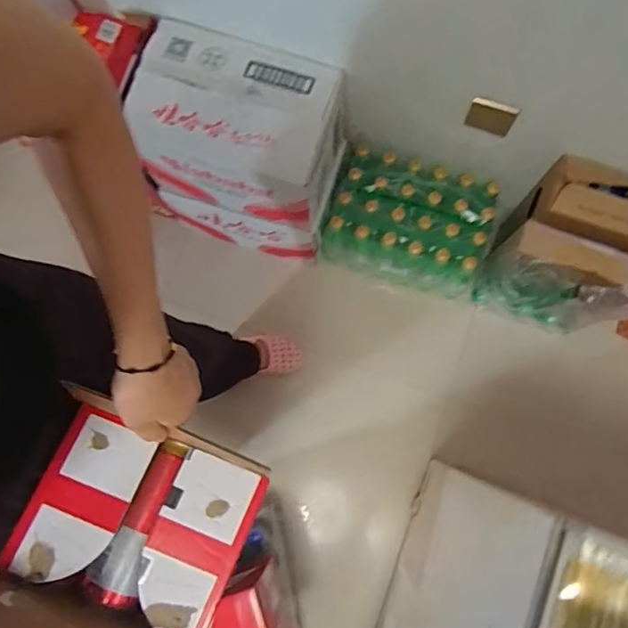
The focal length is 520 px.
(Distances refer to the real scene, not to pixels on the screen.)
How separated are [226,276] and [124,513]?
925 millimetres

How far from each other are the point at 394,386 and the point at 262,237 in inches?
19.91

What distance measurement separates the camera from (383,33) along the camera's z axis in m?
0.890

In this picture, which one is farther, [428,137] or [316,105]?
[428,137]

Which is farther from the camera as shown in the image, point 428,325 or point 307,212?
point 428,325

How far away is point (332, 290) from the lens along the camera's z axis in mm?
1402

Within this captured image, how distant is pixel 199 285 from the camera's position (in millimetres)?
1377

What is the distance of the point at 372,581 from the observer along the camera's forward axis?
4.063 feet

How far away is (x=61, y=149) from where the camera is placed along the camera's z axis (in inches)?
13.91

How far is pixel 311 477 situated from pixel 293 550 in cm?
17.2

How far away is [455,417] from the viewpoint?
1329mm

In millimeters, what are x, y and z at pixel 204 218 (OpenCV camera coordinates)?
(-256, -223, 1227)

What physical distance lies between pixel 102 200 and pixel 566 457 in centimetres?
134.0

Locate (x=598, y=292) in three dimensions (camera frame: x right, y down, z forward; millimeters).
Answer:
(533, -40, 964)

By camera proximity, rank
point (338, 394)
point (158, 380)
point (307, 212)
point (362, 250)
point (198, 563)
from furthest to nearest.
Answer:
point (338, 394)
point (362, 250)
point (307, 212)
point (198, 563)
point (158, 380)

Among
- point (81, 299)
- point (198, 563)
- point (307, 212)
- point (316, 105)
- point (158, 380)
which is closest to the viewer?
point (158, 380)

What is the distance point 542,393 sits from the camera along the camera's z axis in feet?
4.302

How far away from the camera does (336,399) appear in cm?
134.2

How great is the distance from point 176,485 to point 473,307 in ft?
3.361

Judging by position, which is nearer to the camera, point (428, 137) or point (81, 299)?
point (81, 299)

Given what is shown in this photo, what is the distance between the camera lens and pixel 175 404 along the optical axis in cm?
43.5

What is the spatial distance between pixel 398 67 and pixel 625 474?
1.138m

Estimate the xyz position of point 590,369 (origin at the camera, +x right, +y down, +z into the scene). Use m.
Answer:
(0.689, 0.138, 1.282)
